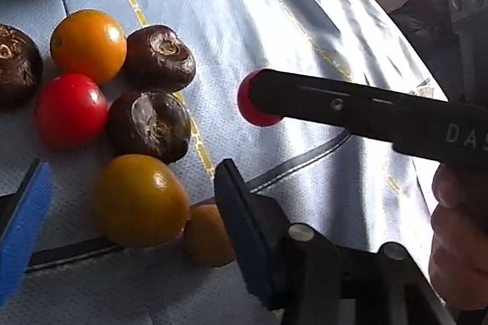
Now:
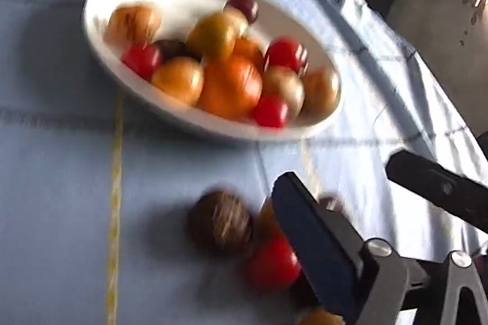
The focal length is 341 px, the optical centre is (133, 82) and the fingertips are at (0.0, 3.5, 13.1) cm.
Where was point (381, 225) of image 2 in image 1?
[244, 65]
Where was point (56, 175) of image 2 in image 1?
out of view
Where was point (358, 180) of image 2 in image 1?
[210, 19]
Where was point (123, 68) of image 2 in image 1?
out of view
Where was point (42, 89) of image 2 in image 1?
out of view
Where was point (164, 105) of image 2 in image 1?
out of view
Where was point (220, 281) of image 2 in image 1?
[8, 139]
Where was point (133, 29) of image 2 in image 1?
out of view
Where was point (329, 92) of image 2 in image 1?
out of view
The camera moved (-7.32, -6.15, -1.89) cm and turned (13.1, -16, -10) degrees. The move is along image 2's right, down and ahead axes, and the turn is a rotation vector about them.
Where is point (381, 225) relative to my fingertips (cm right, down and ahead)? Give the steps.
Match in image 1: (244, 65)
Lens distortion: too large to triangulate
Depth by eye ~ 20.9 cm
Right of the camera ~ 20.7 cm
Down from the camera ~ 11.9 cm
From the fingertips = (right, down, depth) - fingertips = (20.7, 11.9, 20.9) - (0.0, 3.5, 13.1) = (20.7, 8.4, 7.8) cm
Would the fingertips close on that exact spot? no
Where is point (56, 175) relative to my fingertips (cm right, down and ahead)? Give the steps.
Match in image 1: out of view, so can't triangulate
Depth by eye ~ 20.6 cm
Right of the camera ~ -4.9 cm
Down from the camera ~ 5.9 cm
From the fingertips = (right, down, depth) - fingertips = (-4.9, 5.9, 20.6) - (0.0, 3.5, 13.1) = (-4.9, 2.4, 7.5) cm
Would the fingertips close on that exact spot? no
